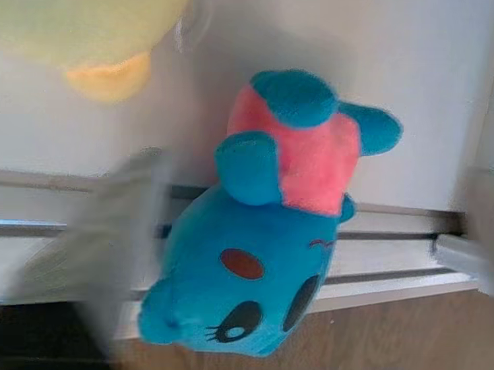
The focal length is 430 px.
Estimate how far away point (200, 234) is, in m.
0.23
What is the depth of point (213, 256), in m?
0.22
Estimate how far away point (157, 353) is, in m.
0.35
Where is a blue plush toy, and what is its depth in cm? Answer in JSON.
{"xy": [252, 237], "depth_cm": 22.7}
